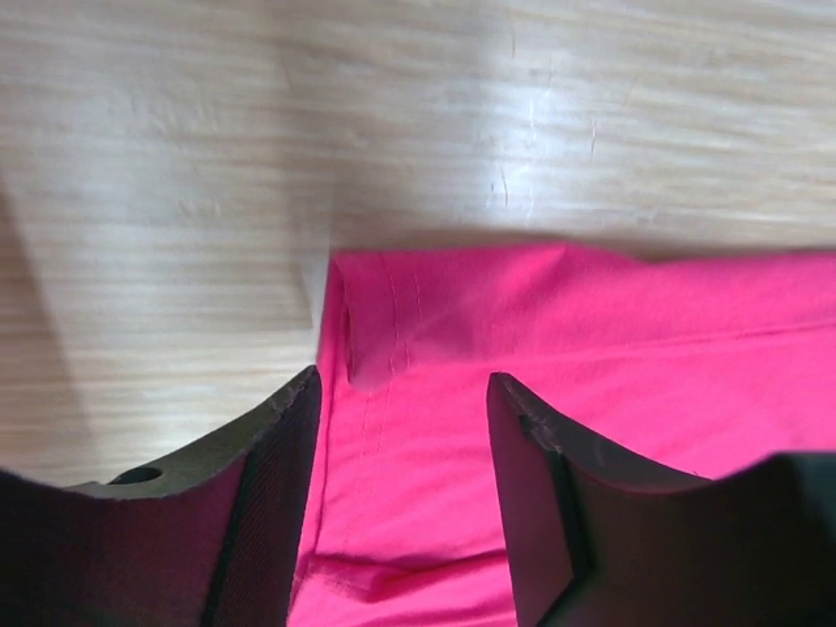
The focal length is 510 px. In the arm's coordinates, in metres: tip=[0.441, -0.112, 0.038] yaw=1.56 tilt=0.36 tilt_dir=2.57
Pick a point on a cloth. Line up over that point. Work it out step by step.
Cloth: pixel (698, 362)
Going straight down, the gripper lands at: (401, 358)
Offset right in the image ~ 0.120 m
Offset up in the image ~ -0.027 m
Image right, in the arm's axes = (cos(yaw), sin(yaw)) = (cos(1.56), sin(1.56)) = (0.011, 1.000)
Image up, in the arm's axes = (-sin(yaw), cos(yaw)) = (-1.000, 0.011)
Move = offset right * image right + offset up * image up = 0.120 * (0.011, 1.000) + (-0.027) * (-1.000, 0.011) = (0.028, 0.120) m
Goal = tip + move = (0.441, -0.112) + (0.028, 0.120) = (0.469, 0.008) m
Distance to move = sqrt(0.028**2 + 0.120**2) = 0.123 m
Lined up already (within 0.02 m)? 0.123 >= 0.02, so no
